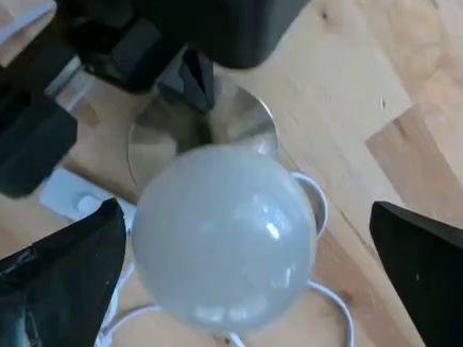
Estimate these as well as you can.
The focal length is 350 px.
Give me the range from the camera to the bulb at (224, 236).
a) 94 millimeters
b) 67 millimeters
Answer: a
